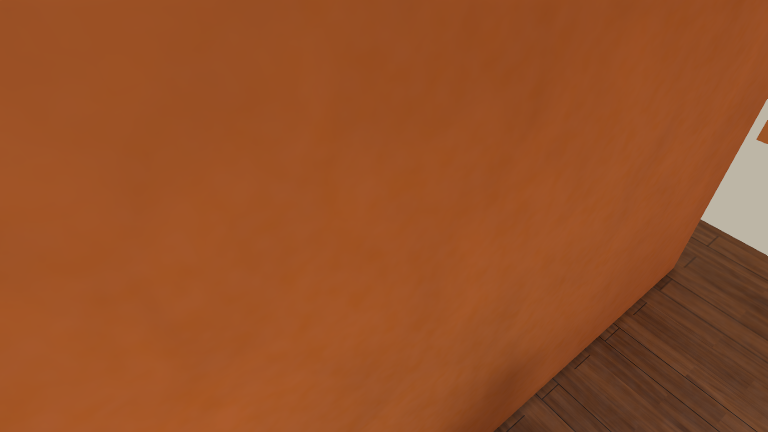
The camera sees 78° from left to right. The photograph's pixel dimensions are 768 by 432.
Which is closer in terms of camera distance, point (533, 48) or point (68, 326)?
point (68, 326)

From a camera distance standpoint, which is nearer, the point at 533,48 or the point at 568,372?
the point at 533,48

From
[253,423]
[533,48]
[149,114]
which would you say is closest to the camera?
[149,114]

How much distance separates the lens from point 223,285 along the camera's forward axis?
0.71m

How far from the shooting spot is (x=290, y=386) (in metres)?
0.98

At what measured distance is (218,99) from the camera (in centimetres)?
54.9

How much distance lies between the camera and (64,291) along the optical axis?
563mm

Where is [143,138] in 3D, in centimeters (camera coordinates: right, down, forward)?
(-26.4, -8.5, 52.1)

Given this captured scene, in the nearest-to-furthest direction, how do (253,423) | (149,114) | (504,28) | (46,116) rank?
(46,116) < (149,114) < (504,28) < (253,423)

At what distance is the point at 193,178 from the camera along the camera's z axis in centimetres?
58.5

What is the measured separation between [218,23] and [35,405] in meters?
0.55

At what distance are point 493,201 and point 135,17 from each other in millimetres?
808

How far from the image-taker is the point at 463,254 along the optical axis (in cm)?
113.2

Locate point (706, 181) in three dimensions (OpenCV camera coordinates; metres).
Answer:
(1.510, -0.162, 2.225)

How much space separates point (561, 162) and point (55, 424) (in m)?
1.12

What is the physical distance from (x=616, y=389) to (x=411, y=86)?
2351mm

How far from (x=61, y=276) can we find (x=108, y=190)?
121mm

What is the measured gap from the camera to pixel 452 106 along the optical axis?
81.0 centimetres

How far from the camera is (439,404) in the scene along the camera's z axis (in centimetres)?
163.0

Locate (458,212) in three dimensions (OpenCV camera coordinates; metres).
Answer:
(0.159, -0.007, 1.013)

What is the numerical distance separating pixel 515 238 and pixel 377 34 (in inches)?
30.88

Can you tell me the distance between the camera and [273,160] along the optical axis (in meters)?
0.64
